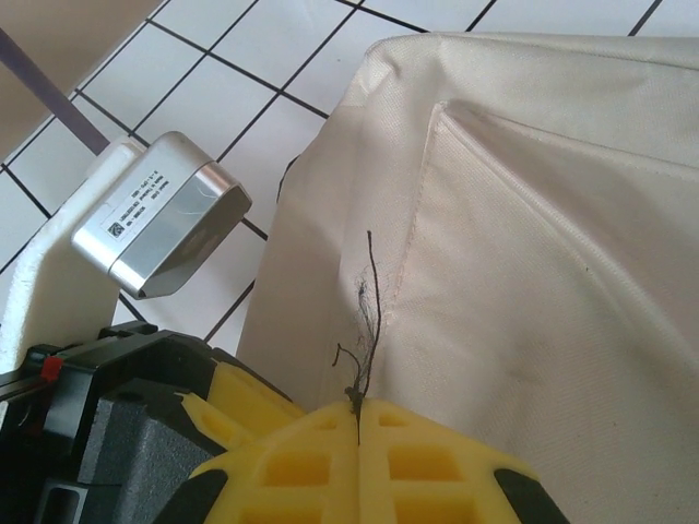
I want to know how far the spot at (463, 164) is from the camera. Round it. Spell it out.
Answer: twenty-six centimetres
I want to know how far the spot at (486, 374) is from the camera. Round it. Spell it out.
Answer: twenty-two centimetres
I want to know how far the spot at (689, 260) is from the camera. Round it. Spell it out.
Answer: twenty-two centimetres
I want to know how far the spot at (581, 187) is from the camera. Round it. Spell it out.
Answer: twenty-five centimetres
I want to know how far the spot at (109, 371) is from the camera. Round it. Spell it out.
Answer: eleven centimetres
I want to know how far the spot at (131, 460) is from the camera. Round it. Spell it out.
Answer: ten centimetres
So how far away from us is the spot at (146, 414) in this picture? Round it. Spell it out.
Answer: ten centimetres
